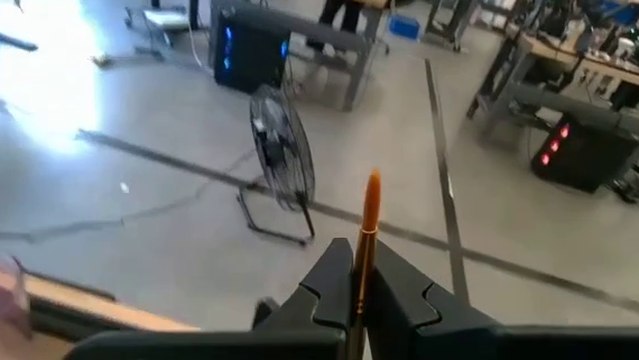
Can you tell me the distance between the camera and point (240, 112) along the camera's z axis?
2.451 m

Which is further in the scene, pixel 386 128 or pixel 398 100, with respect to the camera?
pixel 398 100

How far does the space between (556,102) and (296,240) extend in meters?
2.318

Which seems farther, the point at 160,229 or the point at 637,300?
the point at 637,300

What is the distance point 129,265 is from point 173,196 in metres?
0.411

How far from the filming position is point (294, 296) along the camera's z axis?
0.068 m

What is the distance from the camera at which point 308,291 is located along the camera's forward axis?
0.229 ft

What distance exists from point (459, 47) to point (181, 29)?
12.813 feet

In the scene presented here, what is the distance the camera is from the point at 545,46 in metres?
2.527

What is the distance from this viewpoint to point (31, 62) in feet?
7.603

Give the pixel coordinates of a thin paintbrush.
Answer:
(367, 229)

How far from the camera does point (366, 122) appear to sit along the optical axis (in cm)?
277.9

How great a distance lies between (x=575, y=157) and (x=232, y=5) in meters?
2.695

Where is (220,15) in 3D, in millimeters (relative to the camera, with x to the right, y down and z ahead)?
(-674, -1120, 2493)

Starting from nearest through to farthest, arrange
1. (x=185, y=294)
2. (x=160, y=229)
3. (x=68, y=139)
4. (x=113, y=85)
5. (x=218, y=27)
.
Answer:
1. (x=185, y=294)
2. (x=160, y=229)
3. (x=68, y=139)
4. (x=113, y=85)
5. (x=218, y=27)

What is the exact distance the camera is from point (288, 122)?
4.478ft

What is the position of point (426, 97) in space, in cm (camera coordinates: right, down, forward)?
(105.4, -81.5, 357.7)

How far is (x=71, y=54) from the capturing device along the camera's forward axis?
251.9 centimetres
